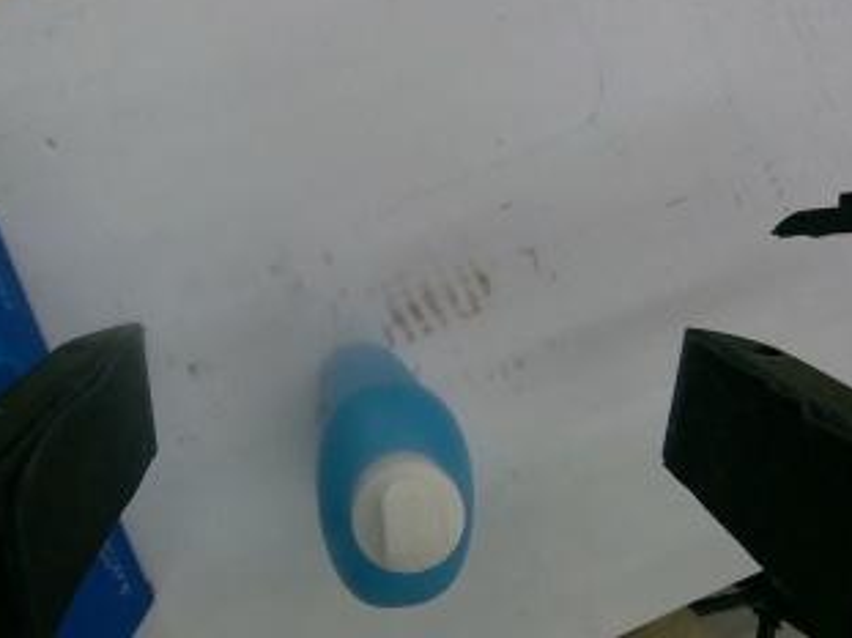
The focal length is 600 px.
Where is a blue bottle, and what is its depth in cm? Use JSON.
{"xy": [393, 453], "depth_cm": 18.0}
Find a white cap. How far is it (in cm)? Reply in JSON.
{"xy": [406, 505], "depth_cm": 16.9}
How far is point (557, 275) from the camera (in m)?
0.36
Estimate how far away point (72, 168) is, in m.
0.35
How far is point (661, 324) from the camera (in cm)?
36.8
